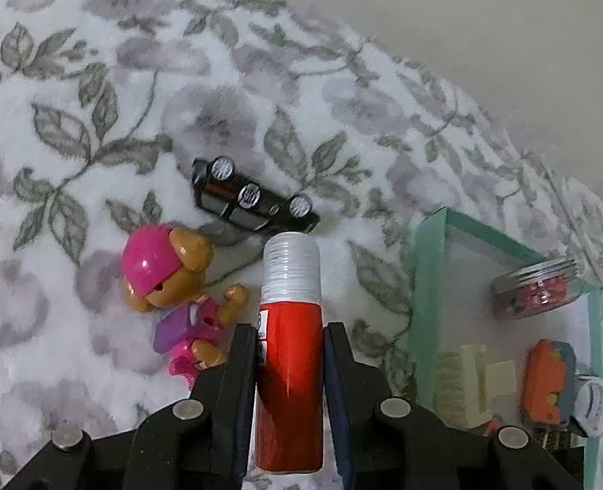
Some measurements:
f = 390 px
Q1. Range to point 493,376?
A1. Approximately 224mm.

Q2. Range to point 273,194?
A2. Approximately 200mm.

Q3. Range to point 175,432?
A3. Approximately 72mm.

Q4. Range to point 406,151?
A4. Approximately 299mm.

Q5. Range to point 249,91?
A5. Approximately 242mm.

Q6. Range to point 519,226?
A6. Approximately 332mm.

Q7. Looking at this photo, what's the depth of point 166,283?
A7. It's 162mm away.

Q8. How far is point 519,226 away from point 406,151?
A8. Estimated: 140mm.

